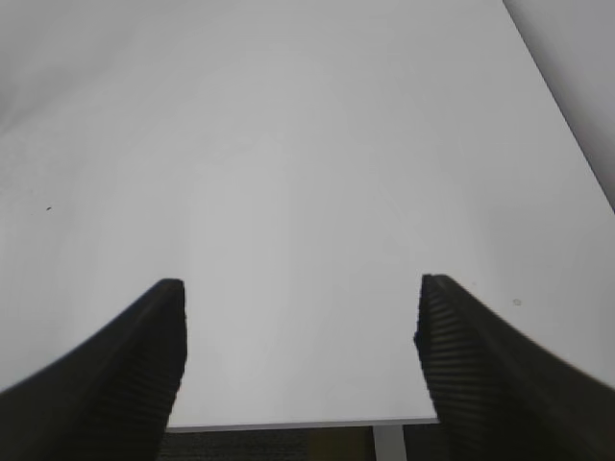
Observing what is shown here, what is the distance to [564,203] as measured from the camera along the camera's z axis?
45.4cm

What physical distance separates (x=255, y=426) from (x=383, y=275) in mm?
155

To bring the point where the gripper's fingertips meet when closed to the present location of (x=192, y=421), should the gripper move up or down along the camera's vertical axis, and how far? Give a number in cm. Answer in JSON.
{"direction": "down", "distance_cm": 11.7}

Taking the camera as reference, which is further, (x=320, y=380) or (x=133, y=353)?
(x=320, y=380)

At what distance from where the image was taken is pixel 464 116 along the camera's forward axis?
52.1 centimetres

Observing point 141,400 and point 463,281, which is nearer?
point 141,400

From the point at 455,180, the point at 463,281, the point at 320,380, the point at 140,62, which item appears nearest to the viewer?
the point at 320,380

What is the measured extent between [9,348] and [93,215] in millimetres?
124

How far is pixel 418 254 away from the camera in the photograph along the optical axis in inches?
16.21

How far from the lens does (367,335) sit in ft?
1.20

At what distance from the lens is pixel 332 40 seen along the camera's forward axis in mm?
595

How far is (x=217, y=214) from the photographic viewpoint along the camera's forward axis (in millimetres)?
428

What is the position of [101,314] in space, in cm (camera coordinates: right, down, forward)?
(-16.1, 7.9, 36.6)

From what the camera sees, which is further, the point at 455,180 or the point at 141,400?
the point at 455,180

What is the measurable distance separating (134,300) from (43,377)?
0.32 meters

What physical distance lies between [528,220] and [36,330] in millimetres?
423

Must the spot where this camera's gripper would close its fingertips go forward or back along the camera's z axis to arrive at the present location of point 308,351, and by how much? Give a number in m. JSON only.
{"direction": "forward", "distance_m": 0.235}

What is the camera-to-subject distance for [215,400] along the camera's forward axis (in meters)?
0.33

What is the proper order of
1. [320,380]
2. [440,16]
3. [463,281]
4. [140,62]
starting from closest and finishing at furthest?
1. [320,380]
2. [463,281]
3. [140,62]
4. [440,16]

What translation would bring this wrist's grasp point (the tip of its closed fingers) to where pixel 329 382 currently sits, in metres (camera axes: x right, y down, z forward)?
(0.015, 0.098, 0.223)

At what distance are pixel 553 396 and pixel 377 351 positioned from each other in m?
0.30

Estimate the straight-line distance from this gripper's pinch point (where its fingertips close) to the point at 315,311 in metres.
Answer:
0.26

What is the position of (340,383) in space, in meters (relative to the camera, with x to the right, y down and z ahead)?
(0.022, 0.124, 0.344)

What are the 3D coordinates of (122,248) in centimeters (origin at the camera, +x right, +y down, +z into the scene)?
(-15.9, 3.0, 40.2)

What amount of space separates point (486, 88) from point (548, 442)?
0.55m

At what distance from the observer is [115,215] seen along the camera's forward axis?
422 millimetres

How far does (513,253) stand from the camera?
417mm
